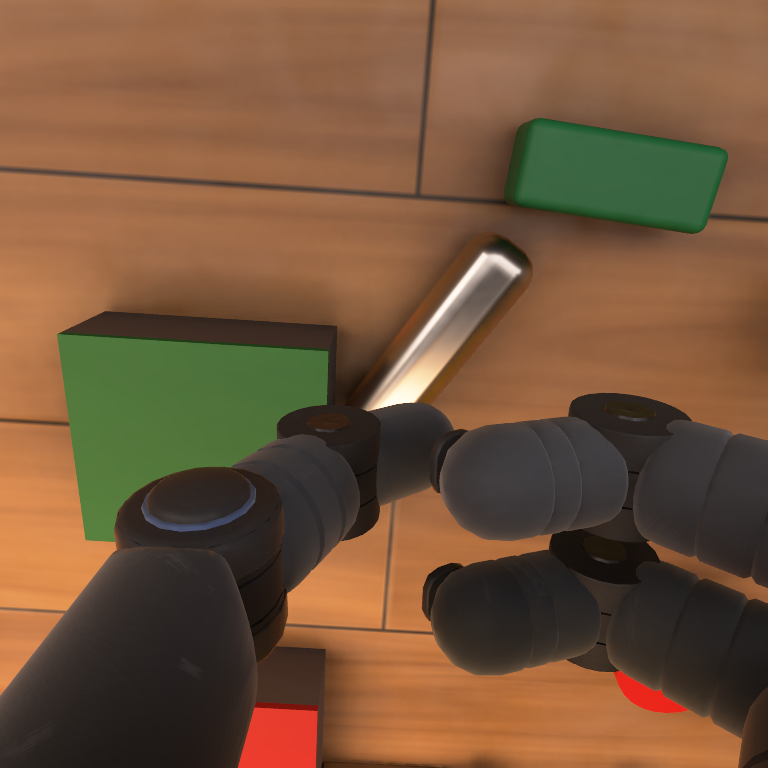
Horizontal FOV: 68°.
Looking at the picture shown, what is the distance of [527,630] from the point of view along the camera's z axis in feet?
0.339

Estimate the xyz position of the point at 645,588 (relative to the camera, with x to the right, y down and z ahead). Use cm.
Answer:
(4.8, 3.8, 10.6)

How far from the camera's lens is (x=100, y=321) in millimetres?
230

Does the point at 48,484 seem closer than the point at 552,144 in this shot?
No

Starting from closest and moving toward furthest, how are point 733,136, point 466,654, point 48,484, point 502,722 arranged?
point 466,654 < point 733,136 < point 48,484 < point 502,722

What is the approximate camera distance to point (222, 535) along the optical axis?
87 mm

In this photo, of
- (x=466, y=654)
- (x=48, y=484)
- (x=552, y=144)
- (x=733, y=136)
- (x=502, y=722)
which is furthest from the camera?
(x=502, y=722)

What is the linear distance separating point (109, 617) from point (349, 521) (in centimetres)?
5.7

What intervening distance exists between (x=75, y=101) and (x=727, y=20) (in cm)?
24.3

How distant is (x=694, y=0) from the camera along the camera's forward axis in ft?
0.670

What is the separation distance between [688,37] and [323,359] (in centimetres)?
17.8

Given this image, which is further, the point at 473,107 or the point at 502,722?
the point at 502,722

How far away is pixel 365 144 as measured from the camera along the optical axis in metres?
0.222

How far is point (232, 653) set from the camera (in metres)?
0.073

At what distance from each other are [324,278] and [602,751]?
315 millimetres

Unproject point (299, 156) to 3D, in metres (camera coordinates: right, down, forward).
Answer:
(-0.033, -0.089, 0.224)

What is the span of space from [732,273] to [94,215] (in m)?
0.264

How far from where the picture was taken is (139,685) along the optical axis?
0.201 feet

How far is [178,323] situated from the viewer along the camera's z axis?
0.234m

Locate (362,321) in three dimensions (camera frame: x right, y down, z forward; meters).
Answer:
(-0.009, -0.027, 0.246)

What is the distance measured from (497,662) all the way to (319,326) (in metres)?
0.167

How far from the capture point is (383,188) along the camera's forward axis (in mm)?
227

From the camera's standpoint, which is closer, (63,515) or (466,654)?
(466,654)
